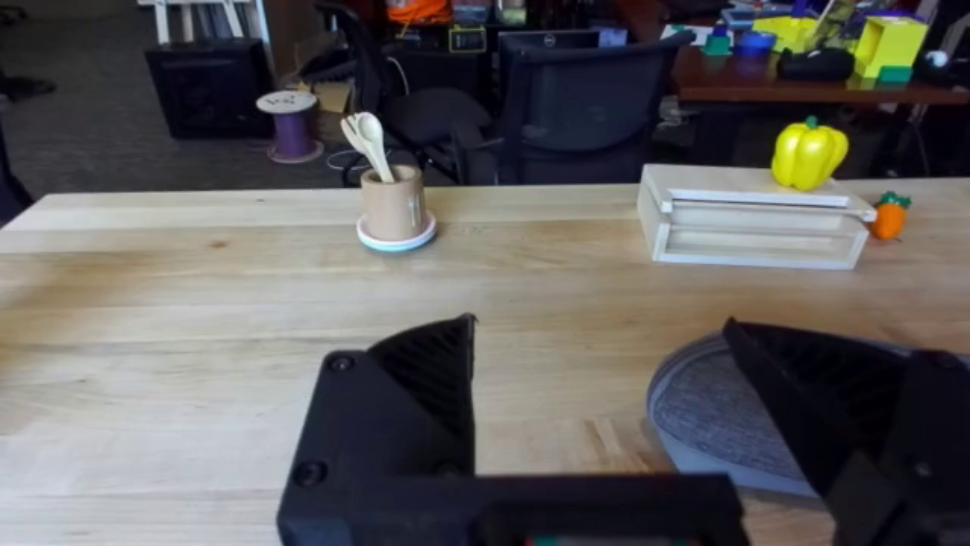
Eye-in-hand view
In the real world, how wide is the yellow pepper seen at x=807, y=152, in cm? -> 5.8cm.
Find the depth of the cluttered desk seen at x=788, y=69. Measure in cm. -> 132.8cm.
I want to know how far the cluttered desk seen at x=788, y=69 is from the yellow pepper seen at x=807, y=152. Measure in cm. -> 101.2cm.
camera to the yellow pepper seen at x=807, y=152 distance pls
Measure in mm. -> 506mm.
